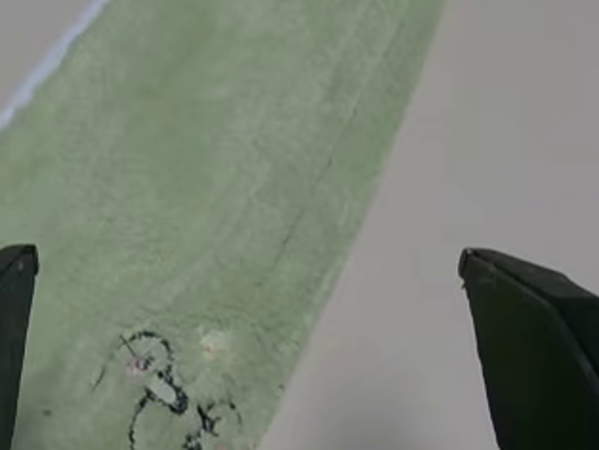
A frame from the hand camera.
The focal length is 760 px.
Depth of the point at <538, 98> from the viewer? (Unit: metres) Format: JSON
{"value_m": 0.27}
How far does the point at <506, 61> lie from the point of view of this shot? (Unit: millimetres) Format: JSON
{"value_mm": 284}
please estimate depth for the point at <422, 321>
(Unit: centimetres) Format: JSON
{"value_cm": 22}
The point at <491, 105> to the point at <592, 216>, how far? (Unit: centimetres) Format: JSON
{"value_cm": 5}
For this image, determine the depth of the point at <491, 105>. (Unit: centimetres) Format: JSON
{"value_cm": 27}
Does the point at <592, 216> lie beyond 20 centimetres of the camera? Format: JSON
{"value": true}
